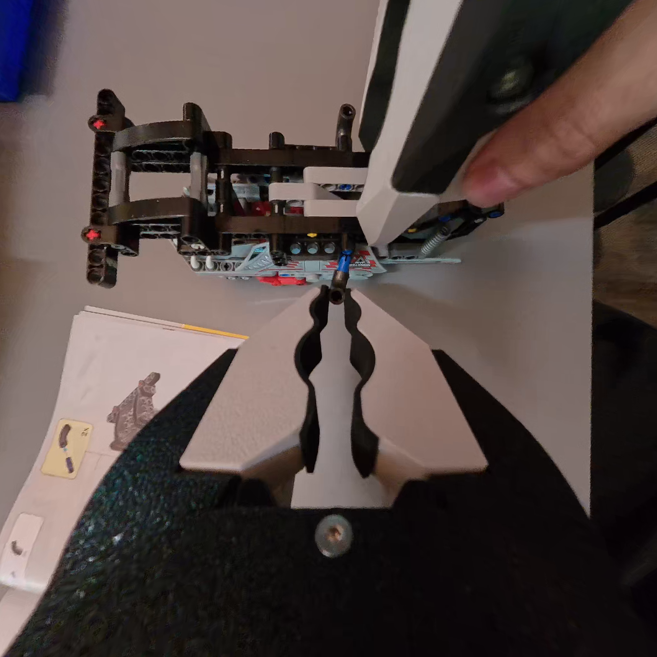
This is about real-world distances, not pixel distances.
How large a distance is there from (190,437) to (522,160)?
10.3cm

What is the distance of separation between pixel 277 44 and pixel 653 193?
2.496ft

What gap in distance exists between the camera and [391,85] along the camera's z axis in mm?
111

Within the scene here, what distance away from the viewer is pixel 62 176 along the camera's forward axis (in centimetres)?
23.8

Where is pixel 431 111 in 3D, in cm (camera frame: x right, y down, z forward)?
(1.8, -3.9, 5.4)

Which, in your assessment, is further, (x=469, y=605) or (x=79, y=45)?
(x=79, y=45)

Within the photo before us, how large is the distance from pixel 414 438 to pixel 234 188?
14.1 cm

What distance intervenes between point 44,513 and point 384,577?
10.37 inches

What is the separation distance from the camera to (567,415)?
0.19m

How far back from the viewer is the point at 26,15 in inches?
9.38

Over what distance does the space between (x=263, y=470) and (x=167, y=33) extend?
32.8 centimetres

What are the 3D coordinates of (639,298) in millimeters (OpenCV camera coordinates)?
(893, -85, 859)

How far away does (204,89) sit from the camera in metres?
0.23

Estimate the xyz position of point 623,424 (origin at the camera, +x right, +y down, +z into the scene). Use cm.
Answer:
(24.2, 7.9, 24.7)

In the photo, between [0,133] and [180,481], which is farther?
[0,133]

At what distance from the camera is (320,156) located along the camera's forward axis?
142 mm

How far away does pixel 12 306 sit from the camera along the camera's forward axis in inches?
9.25

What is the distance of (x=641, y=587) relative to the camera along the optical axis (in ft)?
0.63

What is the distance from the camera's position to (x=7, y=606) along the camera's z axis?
20.9 centimetres

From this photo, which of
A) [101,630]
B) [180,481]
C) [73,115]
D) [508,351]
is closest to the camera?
[101,630]

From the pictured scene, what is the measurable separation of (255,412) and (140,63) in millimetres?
304

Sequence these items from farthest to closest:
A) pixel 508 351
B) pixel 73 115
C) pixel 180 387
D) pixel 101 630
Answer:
1. pixel 73 115
2. pixel 180 387
3. pixel 508 351
4. pixel 101 630

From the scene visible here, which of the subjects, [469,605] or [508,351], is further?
[508,351]
